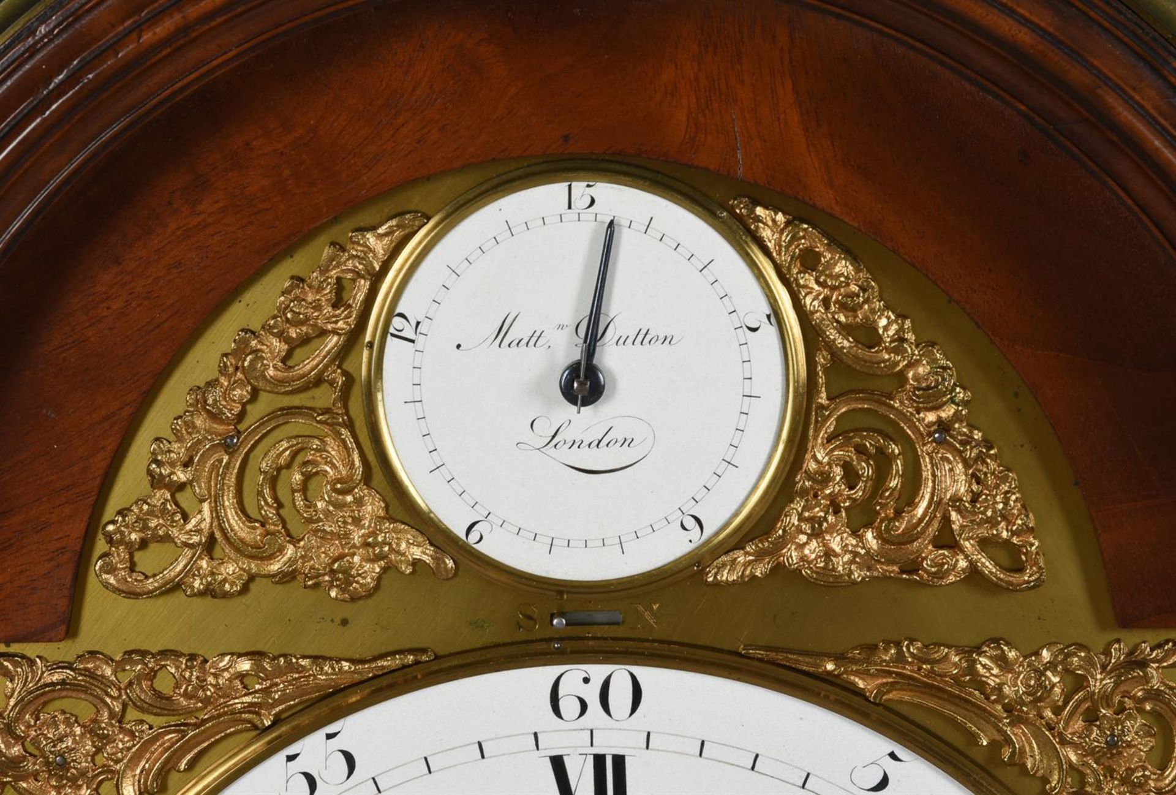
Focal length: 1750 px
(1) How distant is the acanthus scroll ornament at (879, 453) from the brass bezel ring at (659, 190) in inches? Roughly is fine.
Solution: 3
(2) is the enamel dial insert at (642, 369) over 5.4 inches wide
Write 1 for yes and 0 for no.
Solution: 0
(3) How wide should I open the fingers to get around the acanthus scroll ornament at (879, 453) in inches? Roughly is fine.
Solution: 3
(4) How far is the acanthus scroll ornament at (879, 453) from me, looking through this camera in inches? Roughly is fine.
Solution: 16
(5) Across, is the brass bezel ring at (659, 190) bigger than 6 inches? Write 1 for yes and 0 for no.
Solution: 0
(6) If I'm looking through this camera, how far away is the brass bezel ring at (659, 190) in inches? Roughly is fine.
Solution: 16
